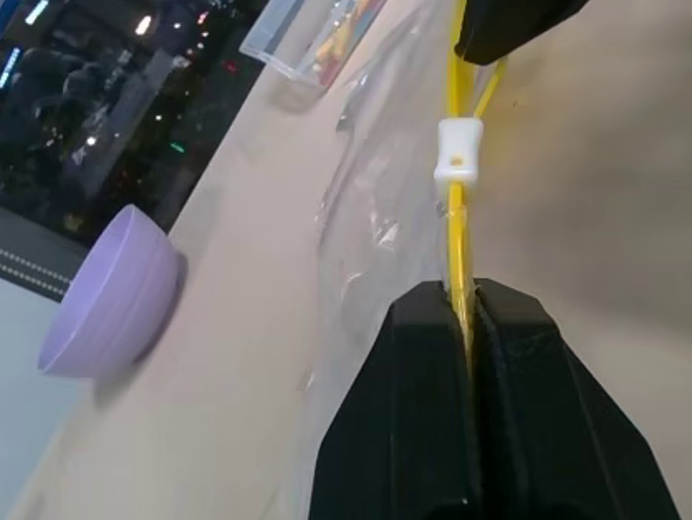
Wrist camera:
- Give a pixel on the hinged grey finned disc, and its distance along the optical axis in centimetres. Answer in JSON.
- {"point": null, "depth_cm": null}
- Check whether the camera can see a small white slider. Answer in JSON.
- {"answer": true}
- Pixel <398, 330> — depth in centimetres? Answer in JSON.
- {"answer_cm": 7.9}
